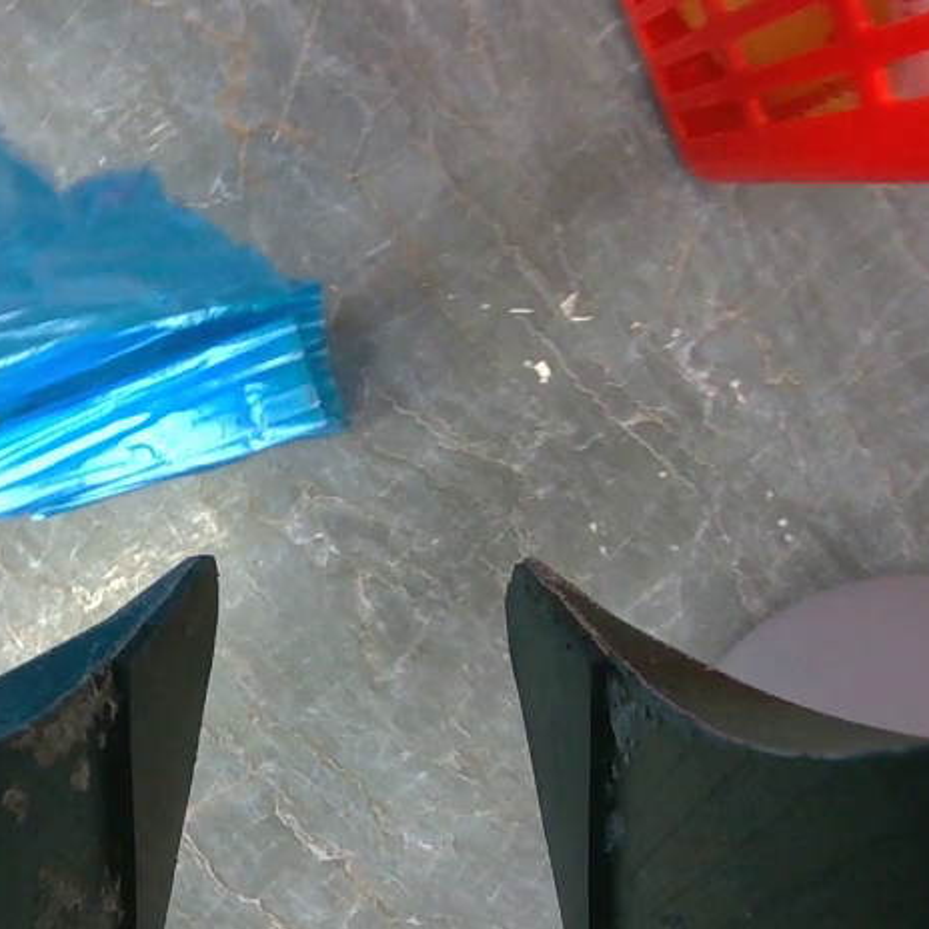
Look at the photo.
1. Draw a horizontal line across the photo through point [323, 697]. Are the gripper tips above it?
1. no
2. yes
2
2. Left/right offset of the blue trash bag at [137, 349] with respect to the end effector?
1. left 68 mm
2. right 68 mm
1
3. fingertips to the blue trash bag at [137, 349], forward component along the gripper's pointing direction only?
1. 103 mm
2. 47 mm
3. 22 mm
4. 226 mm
1
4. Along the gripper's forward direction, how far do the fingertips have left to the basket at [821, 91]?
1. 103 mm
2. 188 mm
1
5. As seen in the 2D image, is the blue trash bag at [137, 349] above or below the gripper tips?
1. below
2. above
2
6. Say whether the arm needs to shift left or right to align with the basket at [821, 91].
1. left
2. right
2
